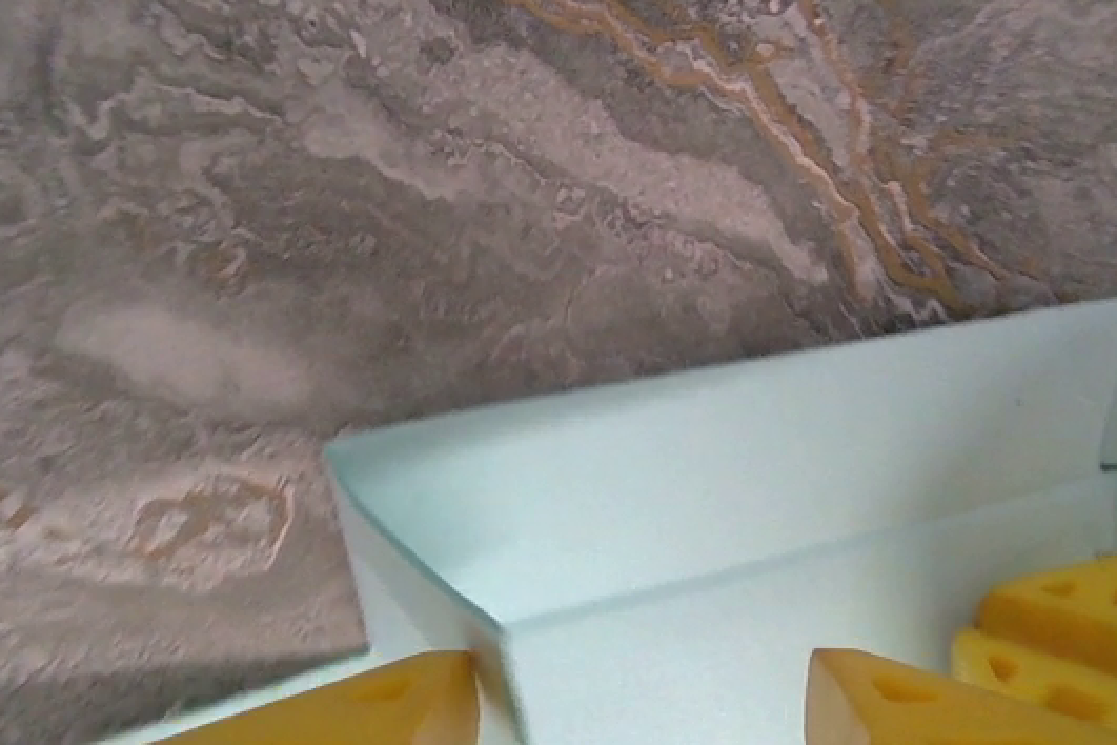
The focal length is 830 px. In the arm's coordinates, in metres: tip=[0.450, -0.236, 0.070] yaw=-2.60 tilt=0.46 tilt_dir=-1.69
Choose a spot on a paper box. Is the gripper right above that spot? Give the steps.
Paper box: at (644, 550)
Spot straight below the gripper: (560, 576)
Error right in the picture ≈ 0.015 m
Error up in the picture ≈ 0.003 m
Picture right, in the arm's axes = (cos(yaw), sin(yaw)) = (cos(-2.60), sin(-2.60)) = (-0.857, -0.516)
Picture up, in the arm's axes = (-sin(yaw), cos(yaw)) = (0.516, -0.857)
Move = error right * picture right + error up * picture up = 0.015 * (-0.857, -0.516) + 0.003 * (0.516, -0.857) = (-0.011, -0.010) m
New position = tip + move = (0.450, -0.236) + (-0.011, -0.010) = (0.439, -0.246) m
Length of the move = sqrt((-0.011)^2 + (-0.010)^2) = 0.015 m
Lined up (within 0.02 m)? 0.015 < 0.02, so yes
